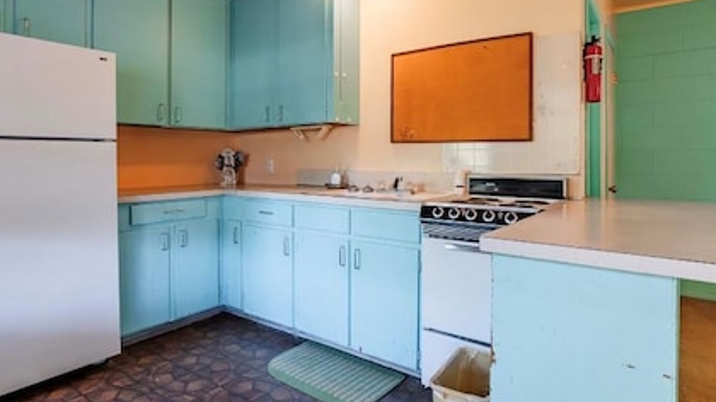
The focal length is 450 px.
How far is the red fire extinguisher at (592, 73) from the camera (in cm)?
244.6
